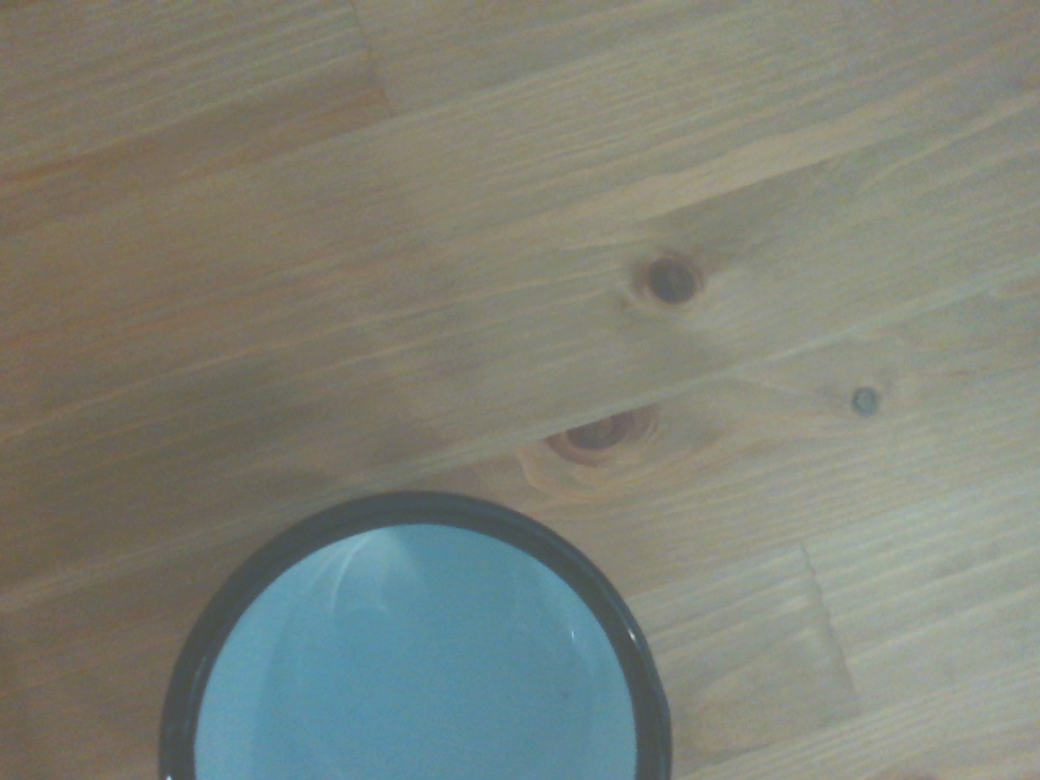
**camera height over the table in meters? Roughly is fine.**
0.26

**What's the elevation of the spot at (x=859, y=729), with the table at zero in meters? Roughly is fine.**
0.00

